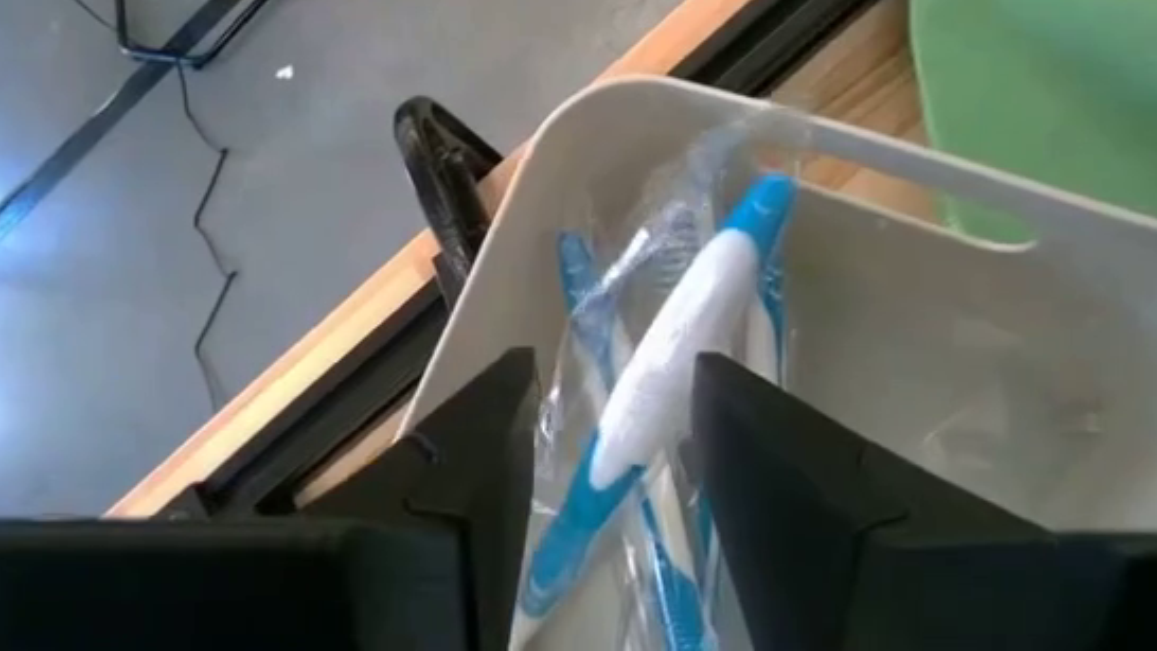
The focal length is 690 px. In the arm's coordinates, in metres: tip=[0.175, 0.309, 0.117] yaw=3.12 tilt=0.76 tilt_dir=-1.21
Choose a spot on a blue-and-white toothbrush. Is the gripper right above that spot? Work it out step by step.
Blue-and-white toothbrush: pixel (662, 359)
Going straight down, the gripper lands at: (651, 414)
Error right in the image ~ 0.004 m
Error up in the image ~ 0.010 m
Image right, in the arm's axes = (cos(yaw), sin(yaw)) = (cos(3.12), sin(3.12)) = (-1.000, 0.022)
Image up, in the arm's axes = (-sin(yaw), cos(yaw)) = (-0.022, -1.000)
Move = error right * image right + error up * image up = 0.004 * (-1.000, 0.022) + 0.010 * (-0.022, -1.000) = (-0.004, -0.010) m
New position = tip + move = (0.175, 0.309) + (-0.004, -0.010) = (0.171, 0.299) m
Length of the move = sqrt((-0.004)**2 + (-0.010)**2) = 0.011 m
Lined up (within 0.02 m)? 0.011 < 0.02, so yes
